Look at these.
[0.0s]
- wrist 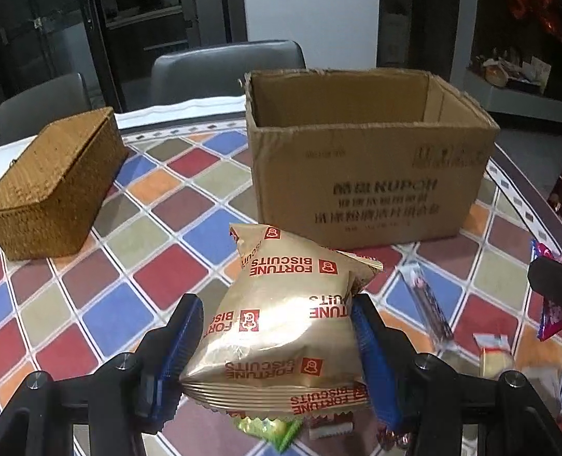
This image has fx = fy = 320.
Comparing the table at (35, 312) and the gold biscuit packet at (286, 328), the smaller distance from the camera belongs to the gold biscuit packet.
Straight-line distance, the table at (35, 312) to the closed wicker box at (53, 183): 157 mm.
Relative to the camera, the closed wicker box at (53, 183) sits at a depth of 307 mm.
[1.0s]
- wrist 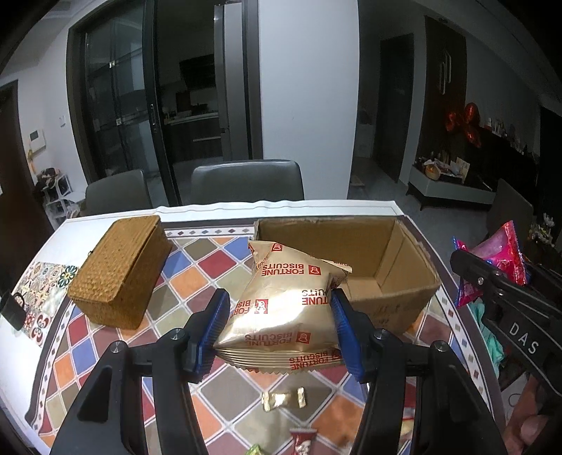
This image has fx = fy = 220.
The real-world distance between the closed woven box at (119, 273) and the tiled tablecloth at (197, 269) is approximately 175 mm.
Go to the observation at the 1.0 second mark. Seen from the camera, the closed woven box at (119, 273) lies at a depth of 307 mm.
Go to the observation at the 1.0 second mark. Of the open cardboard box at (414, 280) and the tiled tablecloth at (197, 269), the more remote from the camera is the tiled tablecloth.
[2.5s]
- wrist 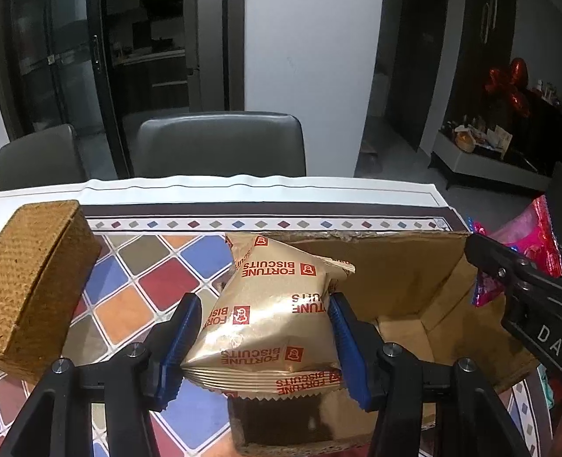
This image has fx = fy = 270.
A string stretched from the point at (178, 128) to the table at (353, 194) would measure 388 mm.
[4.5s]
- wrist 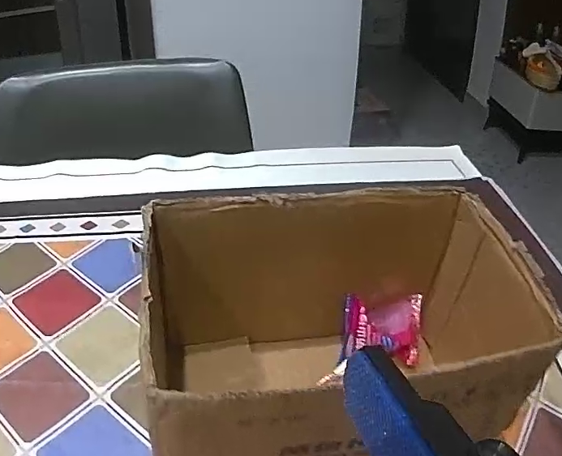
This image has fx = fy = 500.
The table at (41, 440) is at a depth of 317 mm.
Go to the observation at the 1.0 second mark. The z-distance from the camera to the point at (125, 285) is 298 mm.
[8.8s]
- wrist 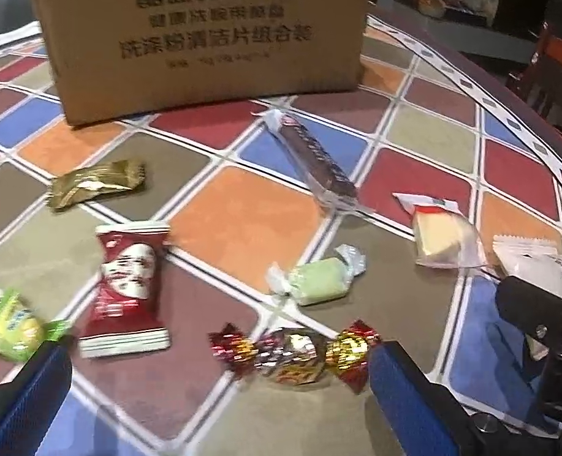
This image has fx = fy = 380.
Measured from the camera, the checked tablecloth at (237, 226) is 189 mm away.
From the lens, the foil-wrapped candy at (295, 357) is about 128 mm away.
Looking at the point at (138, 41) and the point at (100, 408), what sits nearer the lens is the point at (100, 408).
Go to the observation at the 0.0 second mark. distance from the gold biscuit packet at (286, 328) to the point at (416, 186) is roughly 233 mm
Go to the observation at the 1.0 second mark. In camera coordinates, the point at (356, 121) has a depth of 1154 mm.
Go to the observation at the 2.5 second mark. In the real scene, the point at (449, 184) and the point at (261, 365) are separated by 2455 mm, point to point.
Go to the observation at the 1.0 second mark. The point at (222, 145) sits 1484 mm from the camera.
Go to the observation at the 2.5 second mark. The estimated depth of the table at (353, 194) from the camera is 517 mm.
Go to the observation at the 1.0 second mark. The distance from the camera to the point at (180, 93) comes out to 2711 mm.
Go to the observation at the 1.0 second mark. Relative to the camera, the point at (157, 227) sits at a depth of 430 mm.
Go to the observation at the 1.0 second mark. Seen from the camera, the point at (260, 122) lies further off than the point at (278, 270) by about 1063 mm.
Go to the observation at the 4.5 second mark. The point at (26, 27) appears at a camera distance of 2794 mm.
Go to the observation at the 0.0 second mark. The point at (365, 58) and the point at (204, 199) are 1260 mm apart.
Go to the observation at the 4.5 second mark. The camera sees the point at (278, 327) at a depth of 398 mm.
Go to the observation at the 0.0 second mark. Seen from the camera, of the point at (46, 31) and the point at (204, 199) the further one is the point at (46, 31).
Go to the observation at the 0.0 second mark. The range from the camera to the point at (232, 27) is 1165 mm.
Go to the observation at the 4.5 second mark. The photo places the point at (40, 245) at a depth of 492 mm.
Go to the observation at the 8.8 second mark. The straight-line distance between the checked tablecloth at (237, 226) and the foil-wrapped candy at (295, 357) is 81 mm.
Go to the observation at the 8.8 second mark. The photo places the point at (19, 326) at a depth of 124 mm.
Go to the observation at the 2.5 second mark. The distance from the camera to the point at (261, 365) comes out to 85 mm.
